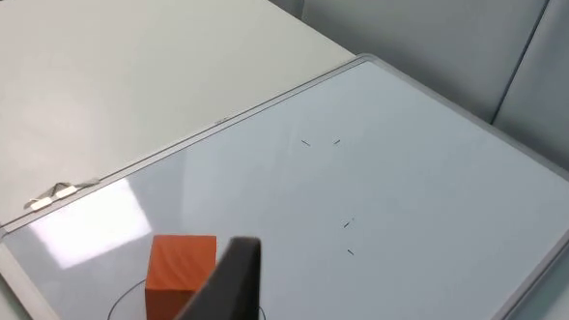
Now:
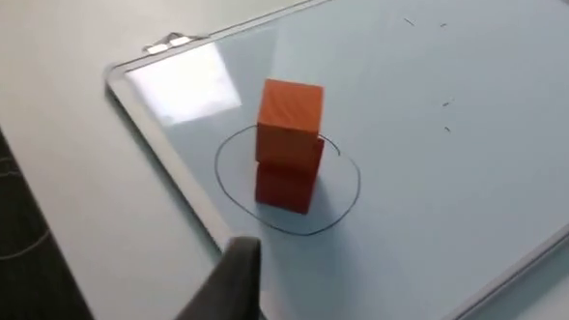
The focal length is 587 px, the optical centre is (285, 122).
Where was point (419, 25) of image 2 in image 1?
[316, 145]
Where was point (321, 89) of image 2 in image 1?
[214, 239]
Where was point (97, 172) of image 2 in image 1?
out of view
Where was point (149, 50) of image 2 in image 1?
[32, 206]
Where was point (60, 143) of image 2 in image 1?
out of view
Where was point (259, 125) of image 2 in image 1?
[147, 290]
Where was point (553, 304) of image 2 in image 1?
out of view
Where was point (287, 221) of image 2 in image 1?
out of view
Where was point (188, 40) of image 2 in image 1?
[76, 189]
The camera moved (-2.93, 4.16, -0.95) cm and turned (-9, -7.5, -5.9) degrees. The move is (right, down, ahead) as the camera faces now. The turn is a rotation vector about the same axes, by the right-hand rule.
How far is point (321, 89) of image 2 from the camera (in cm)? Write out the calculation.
Same point in image 1: (214, 239)
Lens distortion: small
Corrected for the turn = (214, 239) rotated by (9, 7.5, 5.9) degrees = (285, 141)
Shift in y = 141 − 89 = 52 px
Pixels from centre = 141 − 122 = 19 px
Depth = (focal length × move down − pixels from centre × move ahead) / shift = (587 × 4.16 − 19 × (-0.95)) / 52 = (2441.92 − (-18.05)) / 52 = 2459.97 / 52 = 47.3 cm
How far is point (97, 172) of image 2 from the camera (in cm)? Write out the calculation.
Same point in image 1: out of view, so can't triangulate
Depth by eye ≈ 53.2 cm
